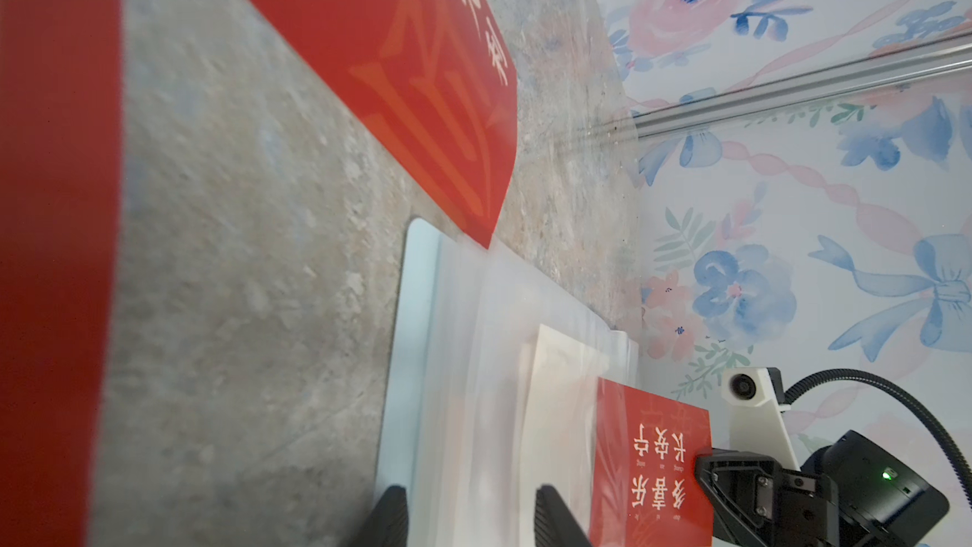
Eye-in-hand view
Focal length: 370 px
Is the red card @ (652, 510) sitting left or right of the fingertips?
Right, I think.
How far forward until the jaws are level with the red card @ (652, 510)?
3.9in in the pointing direction.
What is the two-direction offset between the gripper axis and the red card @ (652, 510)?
Go 4.8in right and 6.0in down.
